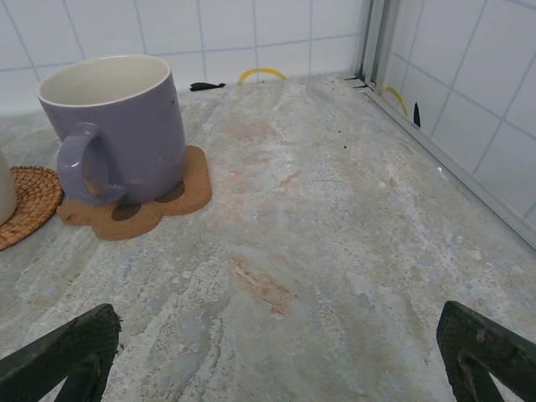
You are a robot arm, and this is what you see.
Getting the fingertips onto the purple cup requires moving 9.9 centimetres left, 3.6 centimetres up and 12.8 centimetres forward.
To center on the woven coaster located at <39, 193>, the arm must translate left.
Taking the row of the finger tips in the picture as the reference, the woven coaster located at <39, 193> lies above it.
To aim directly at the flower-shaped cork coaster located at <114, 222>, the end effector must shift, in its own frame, down.
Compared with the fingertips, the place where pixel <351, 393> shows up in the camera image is lower.
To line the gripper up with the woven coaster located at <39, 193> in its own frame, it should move 19.6 centimetres left and 3.8 centimetres down.
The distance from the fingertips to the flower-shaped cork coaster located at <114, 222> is 18.9 centimetres.
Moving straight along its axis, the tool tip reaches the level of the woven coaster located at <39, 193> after 17.2 centimetres.
